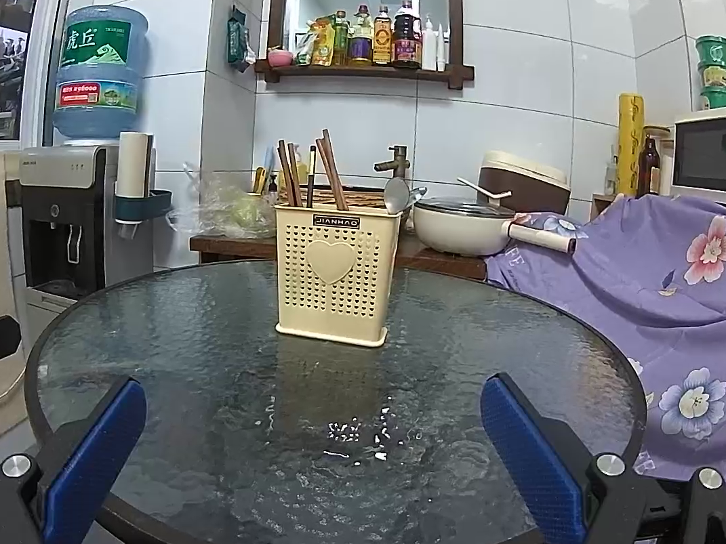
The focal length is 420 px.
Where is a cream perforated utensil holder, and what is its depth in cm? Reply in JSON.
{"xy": [335, 259], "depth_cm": 47.0}
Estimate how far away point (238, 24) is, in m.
1.18
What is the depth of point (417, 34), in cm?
122.7
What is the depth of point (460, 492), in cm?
24.0
